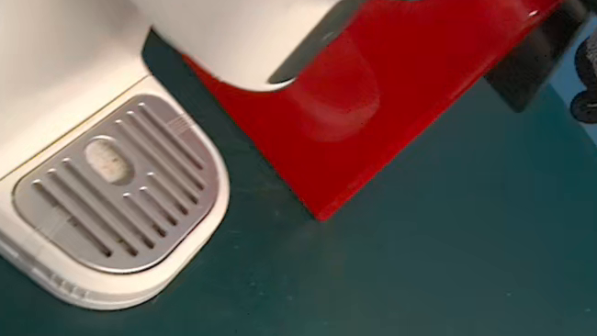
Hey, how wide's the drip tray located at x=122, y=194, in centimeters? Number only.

8.9

